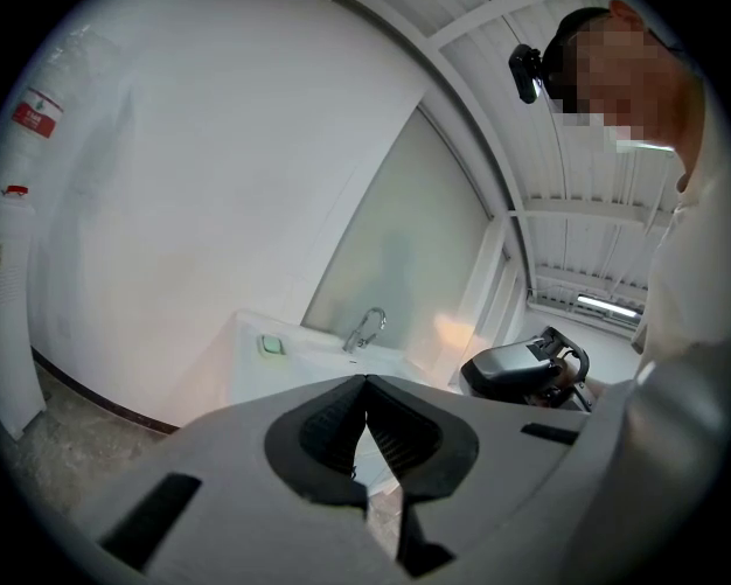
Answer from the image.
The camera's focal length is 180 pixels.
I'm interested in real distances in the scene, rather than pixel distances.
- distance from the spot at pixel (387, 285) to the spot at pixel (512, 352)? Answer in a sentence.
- It comes to 1.011 m.
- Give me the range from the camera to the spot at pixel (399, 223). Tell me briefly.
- Looks like 1.071 m.
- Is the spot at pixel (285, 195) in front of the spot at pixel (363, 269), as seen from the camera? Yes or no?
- yes
